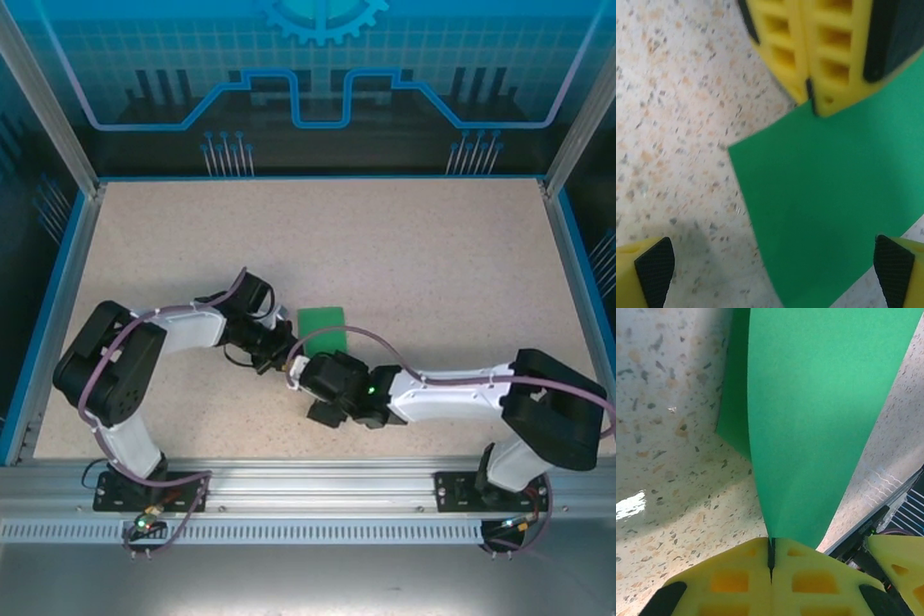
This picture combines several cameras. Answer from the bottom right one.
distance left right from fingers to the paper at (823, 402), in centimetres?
right 2.0 cm
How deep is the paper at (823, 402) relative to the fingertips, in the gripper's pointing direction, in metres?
roughly 0.036 m
